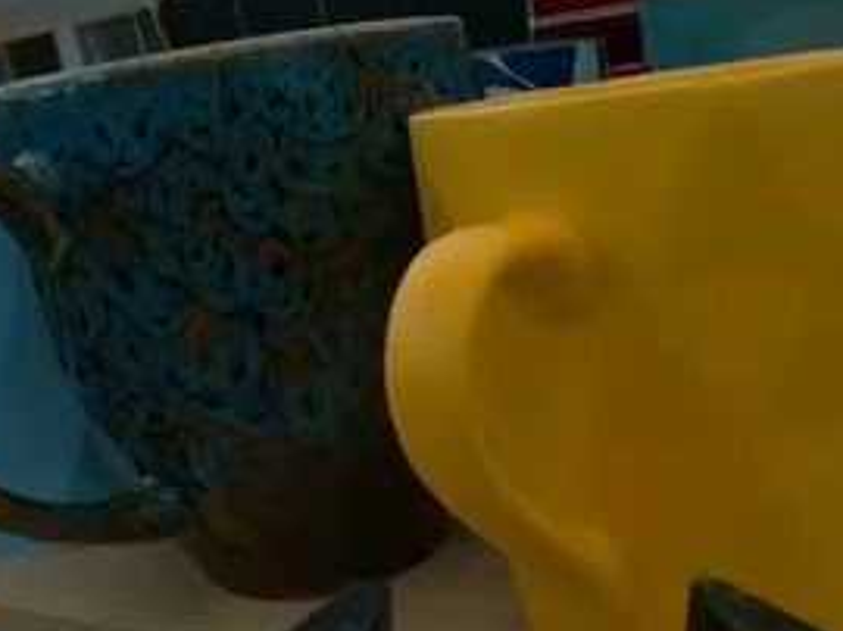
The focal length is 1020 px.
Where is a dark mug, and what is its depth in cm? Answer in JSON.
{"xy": [192, 173], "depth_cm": 17.5}
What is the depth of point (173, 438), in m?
0.20
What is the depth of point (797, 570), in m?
0.16
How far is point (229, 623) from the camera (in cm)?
22.3
